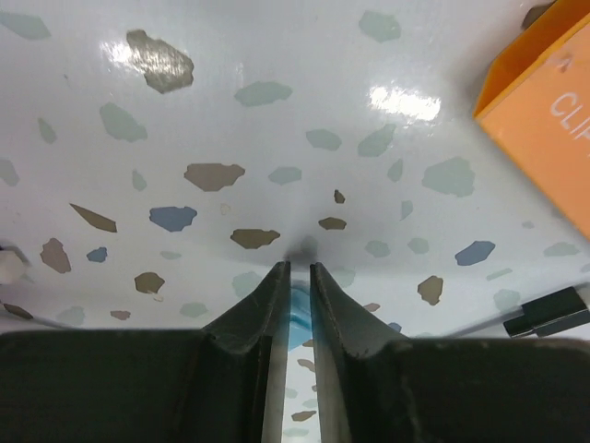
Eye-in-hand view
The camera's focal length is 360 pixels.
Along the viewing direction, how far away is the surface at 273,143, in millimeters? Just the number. 119
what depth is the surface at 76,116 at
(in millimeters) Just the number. 114
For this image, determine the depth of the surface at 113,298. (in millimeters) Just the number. 170
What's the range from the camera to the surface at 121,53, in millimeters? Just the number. 102
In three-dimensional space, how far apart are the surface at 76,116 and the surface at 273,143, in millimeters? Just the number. 63
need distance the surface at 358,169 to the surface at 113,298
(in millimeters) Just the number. 129
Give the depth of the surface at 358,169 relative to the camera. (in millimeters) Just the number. 124
